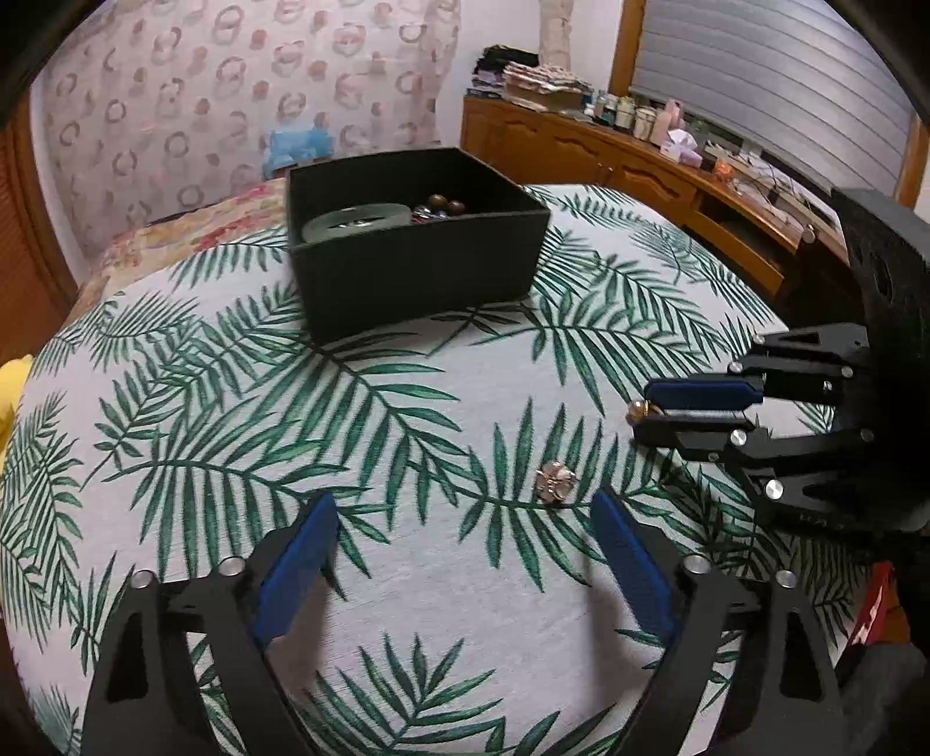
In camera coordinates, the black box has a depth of fifteen centimetres.
